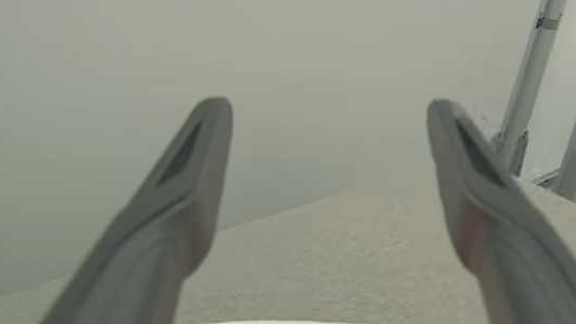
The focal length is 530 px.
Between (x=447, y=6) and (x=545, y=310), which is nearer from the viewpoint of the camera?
(x=545, y=310)

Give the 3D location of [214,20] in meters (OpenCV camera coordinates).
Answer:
(-0.089, -0.170, 0.624)

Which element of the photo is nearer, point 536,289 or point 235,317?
point 536,289

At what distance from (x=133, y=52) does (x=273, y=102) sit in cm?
20.6

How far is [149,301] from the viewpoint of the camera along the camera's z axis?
2.89 inches

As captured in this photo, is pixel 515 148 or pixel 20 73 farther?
pixel 515 148

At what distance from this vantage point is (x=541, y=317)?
0.064m

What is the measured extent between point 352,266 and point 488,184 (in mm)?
322

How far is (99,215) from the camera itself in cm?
65.5

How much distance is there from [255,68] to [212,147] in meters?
0.604

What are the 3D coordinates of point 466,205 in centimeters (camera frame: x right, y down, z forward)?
(2.8, 0.7, 8.1)

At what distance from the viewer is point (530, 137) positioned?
1129mm

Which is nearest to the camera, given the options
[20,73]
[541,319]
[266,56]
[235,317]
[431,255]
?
[541,319]

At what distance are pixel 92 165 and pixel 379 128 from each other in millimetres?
447

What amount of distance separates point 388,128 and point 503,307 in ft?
2.693

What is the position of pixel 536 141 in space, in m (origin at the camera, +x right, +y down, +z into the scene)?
(0.552, -0.041, 1.116)

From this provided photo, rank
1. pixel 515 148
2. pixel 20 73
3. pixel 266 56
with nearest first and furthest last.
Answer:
pixel 20 73
pixel 266 56
pixel 515 148

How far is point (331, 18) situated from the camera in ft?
2.353

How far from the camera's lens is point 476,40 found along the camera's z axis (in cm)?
90.6

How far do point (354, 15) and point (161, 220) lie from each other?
70.1 cm

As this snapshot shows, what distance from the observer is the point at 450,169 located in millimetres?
88

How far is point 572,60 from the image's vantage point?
101.0 cm

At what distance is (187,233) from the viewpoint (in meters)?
0.084
